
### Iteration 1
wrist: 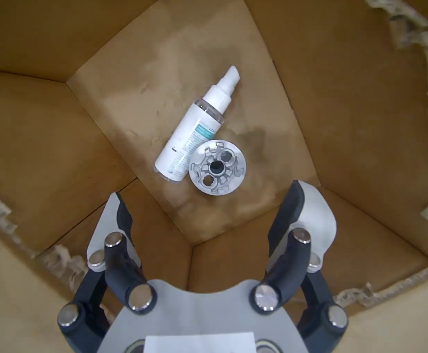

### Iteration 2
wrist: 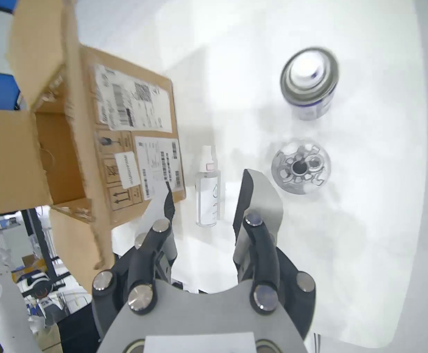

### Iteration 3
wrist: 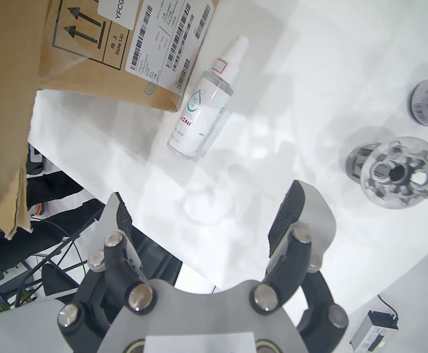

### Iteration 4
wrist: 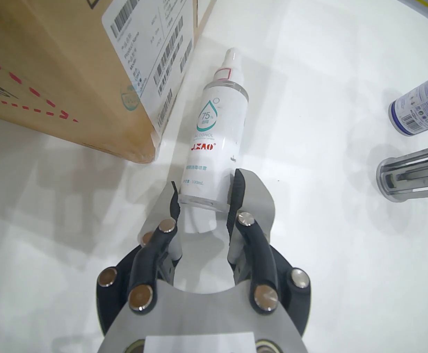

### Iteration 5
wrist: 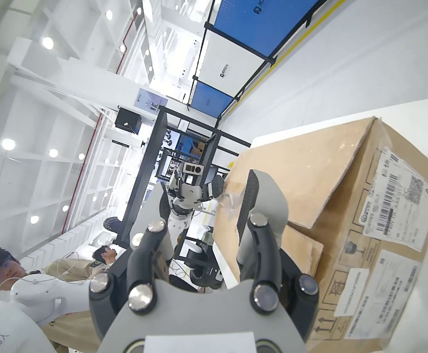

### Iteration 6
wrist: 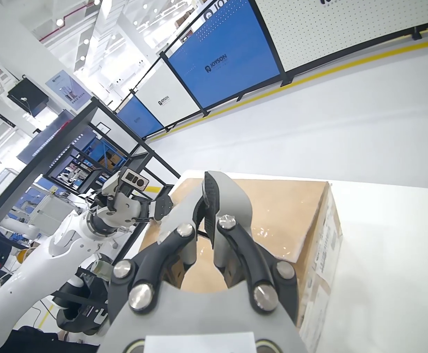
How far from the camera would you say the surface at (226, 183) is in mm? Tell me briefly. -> Somewhere near 104 millimetres.
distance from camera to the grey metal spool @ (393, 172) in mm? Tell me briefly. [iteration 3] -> About 123 millimetres from the camera.
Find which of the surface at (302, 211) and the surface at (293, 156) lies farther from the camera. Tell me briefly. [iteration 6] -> The surface at (293, 156), it's more distant.
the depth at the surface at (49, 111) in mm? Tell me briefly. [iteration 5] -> 3268 millimetres.
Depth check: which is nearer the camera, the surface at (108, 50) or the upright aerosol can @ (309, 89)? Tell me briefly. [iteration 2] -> The upright aerosol can @ (309, 89) is closest.
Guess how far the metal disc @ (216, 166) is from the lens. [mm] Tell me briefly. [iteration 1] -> Looks like 175 millimetres.
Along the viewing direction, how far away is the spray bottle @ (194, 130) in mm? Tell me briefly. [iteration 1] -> Roughly 176 millimetres from the viewpoint.
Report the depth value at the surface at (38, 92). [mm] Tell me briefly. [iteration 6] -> About 2192 millimetres.
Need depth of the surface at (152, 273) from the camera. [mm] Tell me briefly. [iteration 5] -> About 66 millimetres.
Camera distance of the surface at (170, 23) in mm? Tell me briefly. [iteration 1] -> Its depth is about 166 millimetres.
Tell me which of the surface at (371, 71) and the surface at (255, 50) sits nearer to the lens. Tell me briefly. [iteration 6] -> It looks like the surface at (371, 71) is nearer.
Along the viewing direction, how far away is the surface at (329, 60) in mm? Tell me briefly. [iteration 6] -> About 1676 millimetres from the camera.
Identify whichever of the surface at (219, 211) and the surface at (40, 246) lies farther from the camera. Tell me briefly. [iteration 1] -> That's the surface at (219, 211).
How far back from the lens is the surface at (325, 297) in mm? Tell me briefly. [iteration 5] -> 146 millimetres.
